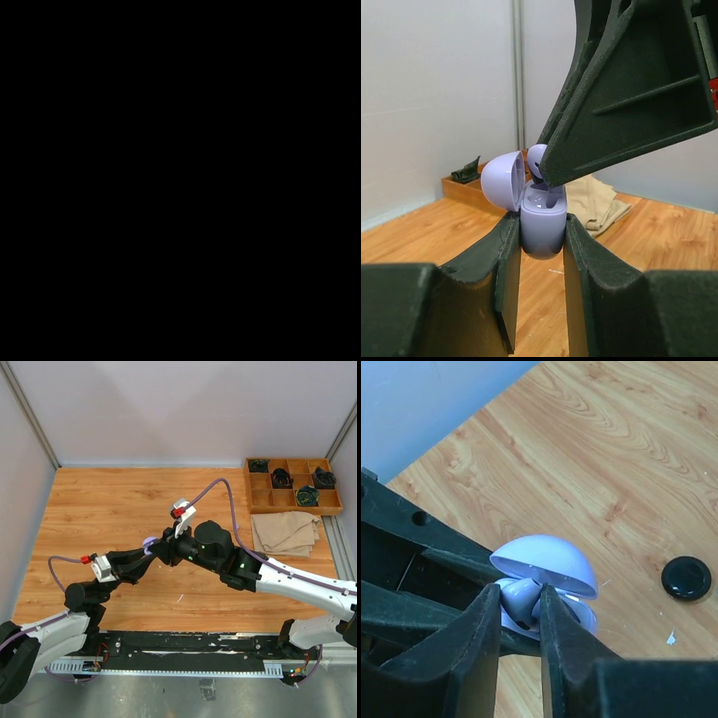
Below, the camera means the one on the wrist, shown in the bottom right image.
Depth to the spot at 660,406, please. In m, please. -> 0.53
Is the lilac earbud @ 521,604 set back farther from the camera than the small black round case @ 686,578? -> no
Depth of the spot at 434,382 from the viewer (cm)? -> 61
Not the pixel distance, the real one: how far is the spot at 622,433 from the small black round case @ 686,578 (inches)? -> 9
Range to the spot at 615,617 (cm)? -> 41
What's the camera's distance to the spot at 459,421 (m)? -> 0.68
